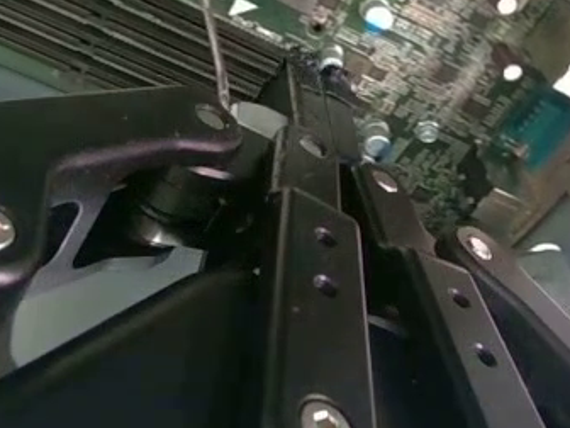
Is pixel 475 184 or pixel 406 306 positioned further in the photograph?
pixel 475 184

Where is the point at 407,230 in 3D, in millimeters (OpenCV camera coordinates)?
(20, 2, 114)

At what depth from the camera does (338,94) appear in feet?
0.494

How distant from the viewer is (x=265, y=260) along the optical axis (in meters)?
0.088

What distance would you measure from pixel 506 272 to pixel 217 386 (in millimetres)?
63

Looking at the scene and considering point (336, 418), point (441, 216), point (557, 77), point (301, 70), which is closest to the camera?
point (336, 418)

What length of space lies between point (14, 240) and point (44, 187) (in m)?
0.010

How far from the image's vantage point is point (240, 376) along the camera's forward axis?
7.5cm

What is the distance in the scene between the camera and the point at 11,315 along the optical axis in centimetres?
7.2

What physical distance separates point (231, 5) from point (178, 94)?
0.314ft

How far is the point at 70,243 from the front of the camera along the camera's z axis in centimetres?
9.4

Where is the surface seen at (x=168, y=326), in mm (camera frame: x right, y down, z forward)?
(-13, 12, 76)

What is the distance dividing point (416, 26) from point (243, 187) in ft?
0.365

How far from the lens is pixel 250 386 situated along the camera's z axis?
2.74 inches

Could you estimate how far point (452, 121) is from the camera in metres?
0.221

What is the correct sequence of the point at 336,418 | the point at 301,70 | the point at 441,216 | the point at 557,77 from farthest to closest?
the point at 441,216
the point at 557,77
the point at 301,70
the point at 336,418

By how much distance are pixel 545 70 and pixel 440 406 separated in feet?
0.441

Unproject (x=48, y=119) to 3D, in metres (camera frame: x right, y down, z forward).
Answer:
(-0.031, -0.012, 0.088)

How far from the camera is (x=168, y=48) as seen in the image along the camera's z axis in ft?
0.666

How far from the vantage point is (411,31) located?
0.657 ft

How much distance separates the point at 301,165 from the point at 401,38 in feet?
0.345

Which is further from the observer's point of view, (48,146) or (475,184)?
(475,184)

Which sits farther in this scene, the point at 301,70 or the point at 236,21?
the point at 236,21
